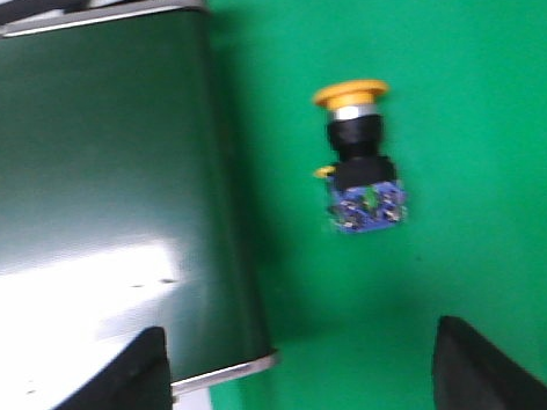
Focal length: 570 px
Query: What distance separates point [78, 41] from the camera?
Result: 23.4 cm.
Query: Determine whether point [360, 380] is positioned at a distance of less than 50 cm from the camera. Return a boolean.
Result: True
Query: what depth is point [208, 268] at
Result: 22.8 cm.
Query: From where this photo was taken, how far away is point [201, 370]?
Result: 22.4 cm.
